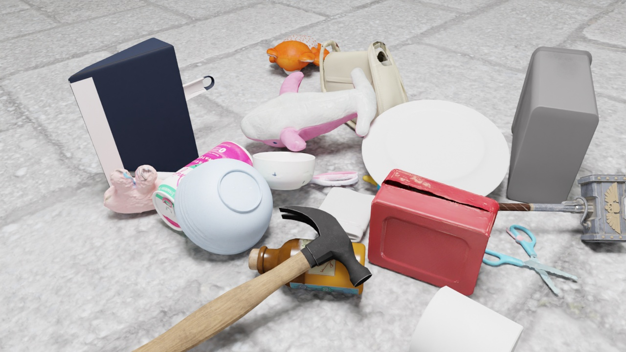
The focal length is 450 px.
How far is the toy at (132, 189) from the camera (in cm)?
73.1
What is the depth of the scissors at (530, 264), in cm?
64.6
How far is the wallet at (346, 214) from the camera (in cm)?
71.6
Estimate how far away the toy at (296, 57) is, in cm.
119.4
